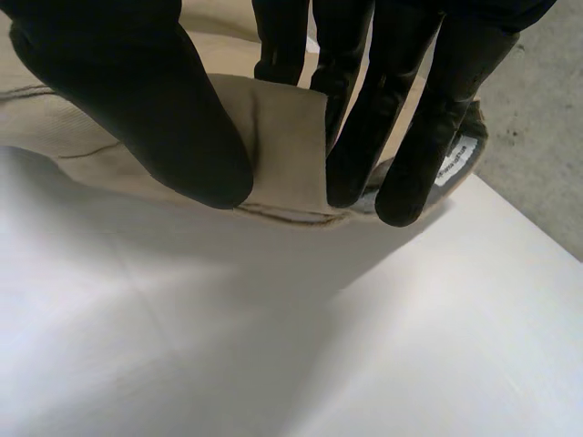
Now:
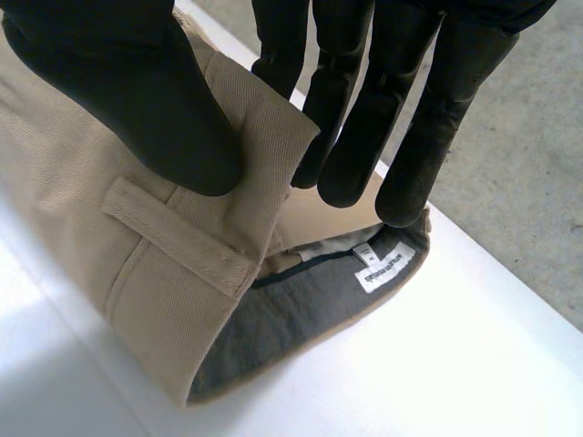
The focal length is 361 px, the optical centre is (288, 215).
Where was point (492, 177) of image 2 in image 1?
[566, 160]
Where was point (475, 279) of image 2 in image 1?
[533, 267]
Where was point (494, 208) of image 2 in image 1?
[568, 195]
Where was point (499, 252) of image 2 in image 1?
[573, 245]
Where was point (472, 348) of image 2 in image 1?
[513, 328]
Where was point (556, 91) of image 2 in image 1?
out of view
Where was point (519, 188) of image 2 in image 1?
out of view
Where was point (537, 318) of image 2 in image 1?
out of view
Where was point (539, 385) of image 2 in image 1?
out of view
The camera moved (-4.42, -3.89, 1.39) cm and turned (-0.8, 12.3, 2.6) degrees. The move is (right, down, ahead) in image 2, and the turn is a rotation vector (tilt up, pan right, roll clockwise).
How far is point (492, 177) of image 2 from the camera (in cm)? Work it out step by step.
Same point in image 1: (566, 160)
Lens distortion: small
With the camera's turn undone = (566, 160) rotated by (0.8, -12.3, -2.6) degrees = (457, 152)
Shift in x = 457 - 492 = -35 px
Pixels from centre = 457 - 288 = 169 px
Depth = (focal length · move right - pixels from centre · move ahead) / shift = (361 · (-4.42) - 169 · 1.39) / (-35) = (-1595.62 - 234.91) / (-35) = -1830.53 / (-35) = 52.3 cm
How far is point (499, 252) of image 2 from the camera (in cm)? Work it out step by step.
Same point in image 1: (573, 245)
Lens distortion: small
With the camera's turn undone = (573, 245) rotated by (0.8, -12.3, -2.6) degrees = (465, 227)
Shift in x = 465 - 499 = -34 px
Pixels from centre = 465 - 288 = 177 px
Depth = (focal length · move right - pixels from centre · move ahead) / shift = (361 · (-4.42) - 177 · 1.39) / (-34) = (-1595.62 - 246.03) / (-34) = -1841.65 / (-34) = 54.2 cm
